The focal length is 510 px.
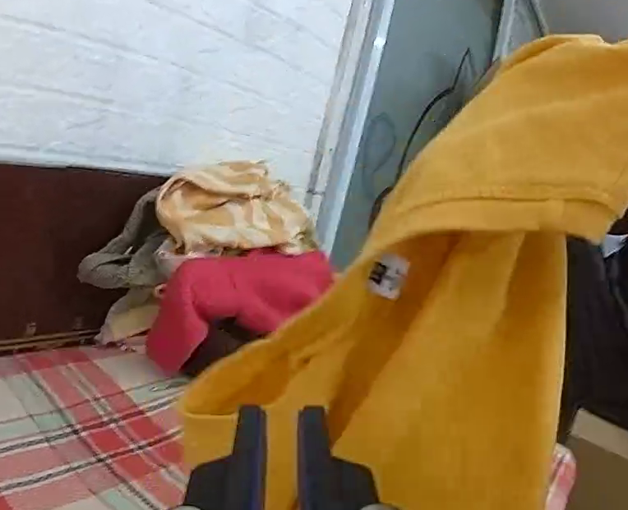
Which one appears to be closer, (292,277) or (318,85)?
(292,277)

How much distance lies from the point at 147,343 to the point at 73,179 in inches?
9.09

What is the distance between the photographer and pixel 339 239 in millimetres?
1202

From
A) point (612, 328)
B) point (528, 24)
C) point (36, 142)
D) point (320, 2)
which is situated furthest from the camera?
point (528, 24)

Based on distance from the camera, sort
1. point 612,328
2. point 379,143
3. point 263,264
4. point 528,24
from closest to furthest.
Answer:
1. point 263,264
2. point 379,143
3. point 612,328
4. point 528,24

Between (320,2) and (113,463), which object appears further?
(320,2)

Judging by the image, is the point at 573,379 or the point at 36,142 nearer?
the point at 36,142

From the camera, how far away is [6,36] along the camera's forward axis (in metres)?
0.487

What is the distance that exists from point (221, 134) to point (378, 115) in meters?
0.503

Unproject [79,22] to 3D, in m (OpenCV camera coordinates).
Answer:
(-0.299, -0.312, 0.564)

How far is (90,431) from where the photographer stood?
463mm

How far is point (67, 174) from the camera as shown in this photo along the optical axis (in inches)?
22.39

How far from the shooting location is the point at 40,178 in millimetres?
540

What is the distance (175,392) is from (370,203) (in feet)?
2.718

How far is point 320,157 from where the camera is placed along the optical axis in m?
1.066

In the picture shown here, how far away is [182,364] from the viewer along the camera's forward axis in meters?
0.583

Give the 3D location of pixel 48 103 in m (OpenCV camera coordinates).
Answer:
(-0.332, -0.201, 0.563)

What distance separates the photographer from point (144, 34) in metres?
0.651

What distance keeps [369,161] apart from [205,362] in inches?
30.13

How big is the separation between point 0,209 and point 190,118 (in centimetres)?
34.8

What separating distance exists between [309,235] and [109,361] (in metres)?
0.373

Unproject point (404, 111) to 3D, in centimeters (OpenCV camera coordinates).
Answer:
(24.2, -38.8, 131.2)

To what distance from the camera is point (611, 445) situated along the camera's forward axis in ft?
4.290
